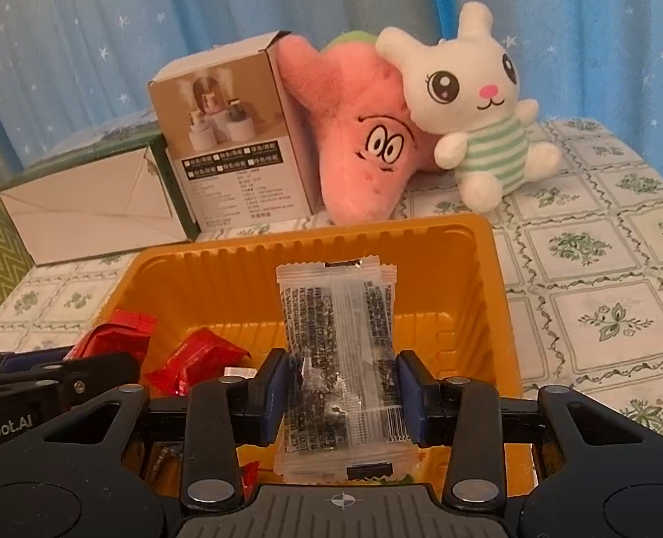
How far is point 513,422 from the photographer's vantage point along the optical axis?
0.09 metres

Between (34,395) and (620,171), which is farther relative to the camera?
(620,171)

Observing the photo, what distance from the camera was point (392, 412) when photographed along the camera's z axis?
12.9 cm

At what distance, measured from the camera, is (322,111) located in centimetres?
42.9

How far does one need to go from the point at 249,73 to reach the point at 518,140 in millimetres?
261

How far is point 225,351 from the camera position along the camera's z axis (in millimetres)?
305

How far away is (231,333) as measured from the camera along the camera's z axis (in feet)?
1.16

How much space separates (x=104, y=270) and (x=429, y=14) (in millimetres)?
519

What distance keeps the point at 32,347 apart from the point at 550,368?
0.48 metres

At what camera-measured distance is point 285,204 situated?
47.4cm

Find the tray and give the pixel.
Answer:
(320, 252)

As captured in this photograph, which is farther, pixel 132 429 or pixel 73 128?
pixel 73 128

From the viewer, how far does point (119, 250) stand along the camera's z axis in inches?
20.03

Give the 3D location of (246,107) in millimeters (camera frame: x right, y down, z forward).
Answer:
(-83, -155, 413)

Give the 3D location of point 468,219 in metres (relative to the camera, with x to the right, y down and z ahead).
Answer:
(0.088, -0.032, 0.282)

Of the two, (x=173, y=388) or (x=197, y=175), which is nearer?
(x=173, y=388)

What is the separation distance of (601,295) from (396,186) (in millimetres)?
214

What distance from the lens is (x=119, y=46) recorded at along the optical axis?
28.63 inches
